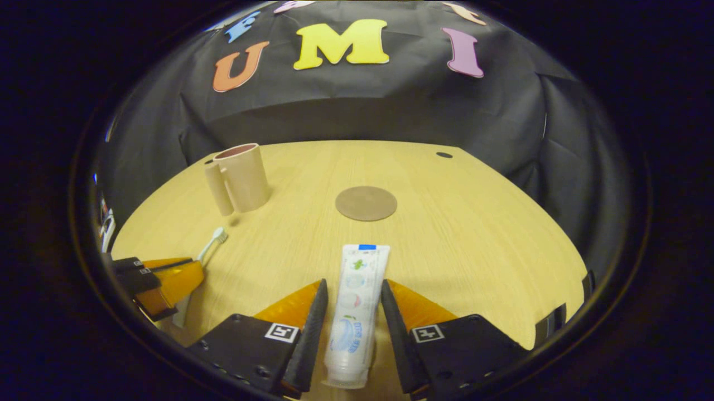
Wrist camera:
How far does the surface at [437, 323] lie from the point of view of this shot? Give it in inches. approximately 2.7 in
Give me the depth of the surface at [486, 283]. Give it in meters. approximately 0.138 m
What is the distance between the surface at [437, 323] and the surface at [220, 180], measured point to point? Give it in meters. approximately 0.264 m
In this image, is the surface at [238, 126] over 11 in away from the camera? yes
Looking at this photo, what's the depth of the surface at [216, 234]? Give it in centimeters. approximately 17.8 cm
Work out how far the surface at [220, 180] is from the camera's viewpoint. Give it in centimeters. approximately 17.4 cm
